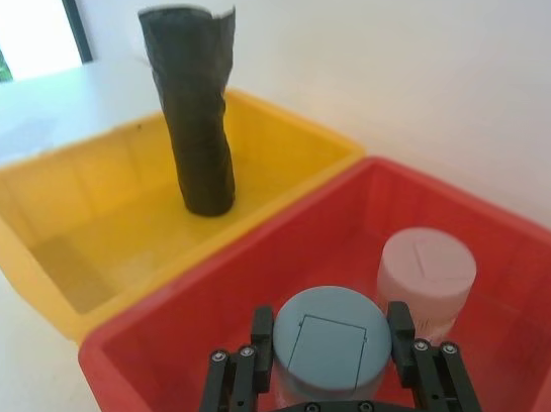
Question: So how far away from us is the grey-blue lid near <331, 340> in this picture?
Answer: roughly 14.7 centimeters

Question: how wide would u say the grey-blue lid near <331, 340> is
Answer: roughly 4.3 centimeters

